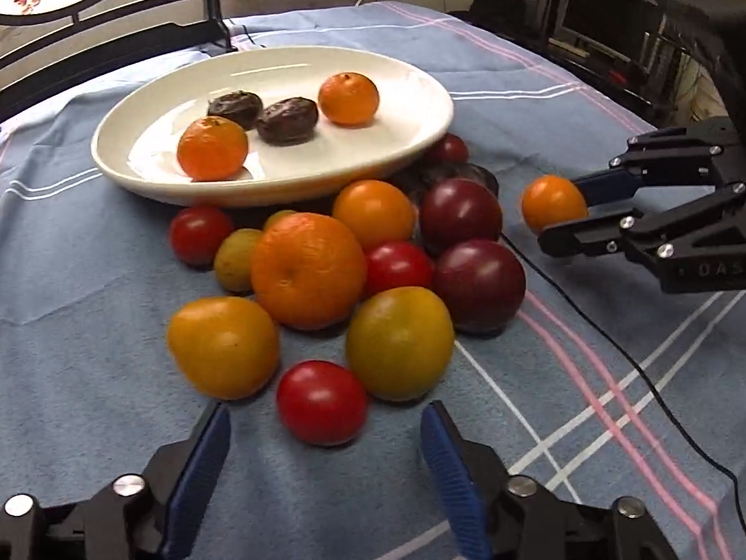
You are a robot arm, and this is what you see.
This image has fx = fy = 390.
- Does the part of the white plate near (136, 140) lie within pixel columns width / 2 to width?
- no
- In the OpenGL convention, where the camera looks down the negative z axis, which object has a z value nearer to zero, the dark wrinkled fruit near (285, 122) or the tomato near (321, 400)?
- the tomato
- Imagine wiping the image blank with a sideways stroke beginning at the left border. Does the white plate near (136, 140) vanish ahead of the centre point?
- yes
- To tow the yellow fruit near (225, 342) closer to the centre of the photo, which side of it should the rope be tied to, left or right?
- right
